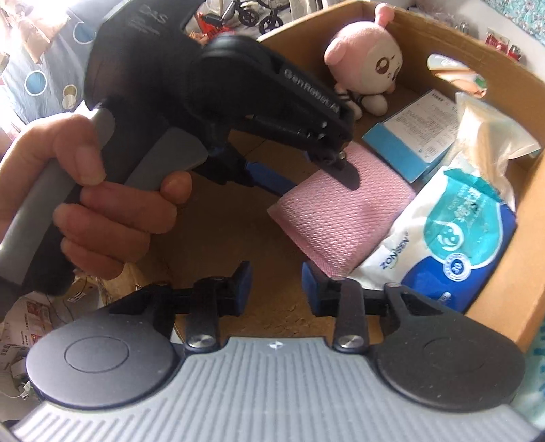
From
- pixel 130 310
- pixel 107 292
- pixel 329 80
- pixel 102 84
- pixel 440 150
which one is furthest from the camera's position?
pixel 329 80

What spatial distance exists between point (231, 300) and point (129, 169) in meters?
0.083

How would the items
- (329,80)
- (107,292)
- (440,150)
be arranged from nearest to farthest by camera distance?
(107,292) → (440,150) → (329,80)

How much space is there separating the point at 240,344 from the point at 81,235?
0.091 metres

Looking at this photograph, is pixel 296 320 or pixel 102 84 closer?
pixel 102 84

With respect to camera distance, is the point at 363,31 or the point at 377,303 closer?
the point at 377,303

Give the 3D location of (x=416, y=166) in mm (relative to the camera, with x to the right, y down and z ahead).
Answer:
(141, -42, 224)

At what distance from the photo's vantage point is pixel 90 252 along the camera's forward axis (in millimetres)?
101

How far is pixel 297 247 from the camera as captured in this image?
233 millimetres

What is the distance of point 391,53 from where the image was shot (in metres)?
0.231

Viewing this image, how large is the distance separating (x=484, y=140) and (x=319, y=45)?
210 mm

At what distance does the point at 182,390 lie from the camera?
0.038 m

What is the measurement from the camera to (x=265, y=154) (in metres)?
0.285

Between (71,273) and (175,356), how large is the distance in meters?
0.105

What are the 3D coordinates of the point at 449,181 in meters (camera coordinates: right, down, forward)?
(0.148, -0.023, 0.179)

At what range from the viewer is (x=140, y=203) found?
110mm

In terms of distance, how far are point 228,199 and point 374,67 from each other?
21.9cm

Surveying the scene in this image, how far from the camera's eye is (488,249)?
0.140 meters

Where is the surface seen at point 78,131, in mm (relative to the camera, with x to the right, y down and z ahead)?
(-87, -34, 82)

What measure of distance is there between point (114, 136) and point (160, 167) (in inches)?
1.20

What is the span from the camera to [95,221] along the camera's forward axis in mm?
97

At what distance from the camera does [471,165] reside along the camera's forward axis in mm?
184

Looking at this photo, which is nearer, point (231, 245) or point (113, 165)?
point (113, 165)
